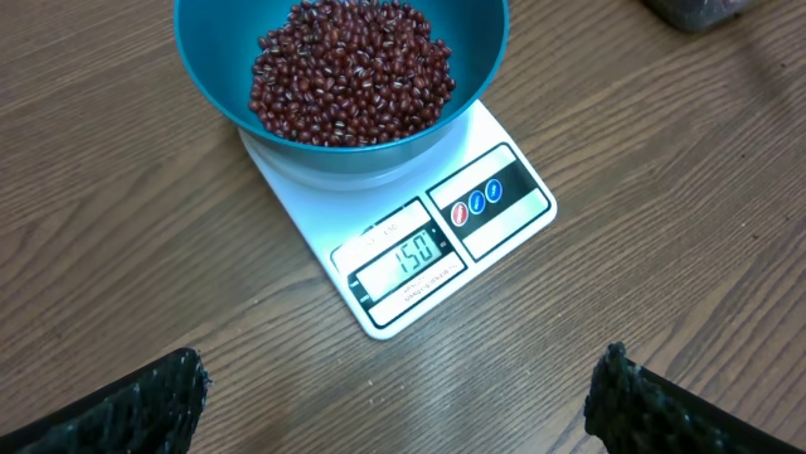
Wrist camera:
Range to the bowl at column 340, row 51? No need to be exact. Write numbers in words.
Answer:
Twenty-four centimetres.
What is the remaining forward travel for the fingers to reach the scale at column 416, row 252? No need to be exact. Write numbers in words.
Answer:
Fifteen centimetres.
Horizontal alignment with the bowl requires moving which way, left or right?
Answer:
Left.
